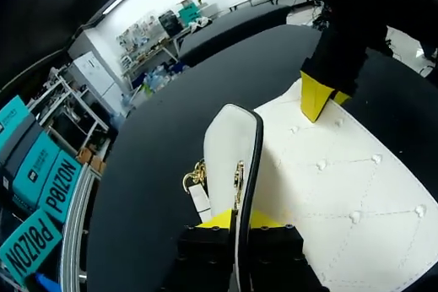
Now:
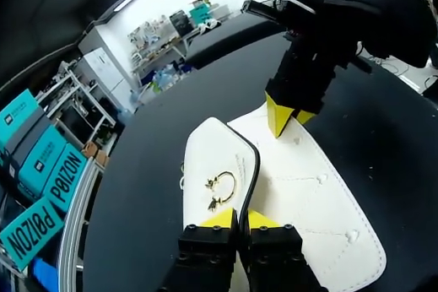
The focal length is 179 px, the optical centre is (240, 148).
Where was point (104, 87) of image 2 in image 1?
[95, 92]
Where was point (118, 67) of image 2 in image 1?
[108, 70]
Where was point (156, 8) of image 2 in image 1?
[145, 10]
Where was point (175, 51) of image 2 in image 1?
[165, 51]
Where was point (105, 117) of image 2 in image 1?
[98, 122]
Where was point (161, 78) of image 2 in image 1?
[152, 79]
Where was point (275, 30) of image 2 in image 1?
[270, 25]
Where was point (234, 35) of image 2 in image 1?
[228, 30]
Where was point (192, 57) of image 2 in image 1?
[186, 55]
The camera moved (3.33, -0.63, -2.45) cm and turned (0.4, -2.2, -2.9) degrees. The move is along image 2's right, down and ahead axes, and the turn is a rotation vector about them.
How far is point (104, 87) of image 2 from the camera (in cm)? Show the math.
In image 1: (95, 92)
Lens distortion: too large to triangulate
Depth by eye ≈ 291.2 cm
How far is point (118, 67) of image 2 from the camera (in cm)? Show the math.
In image 1: (108, 70)
Lens distortion: too large to triangulate
Depth by eye ≈ 343.6 cm
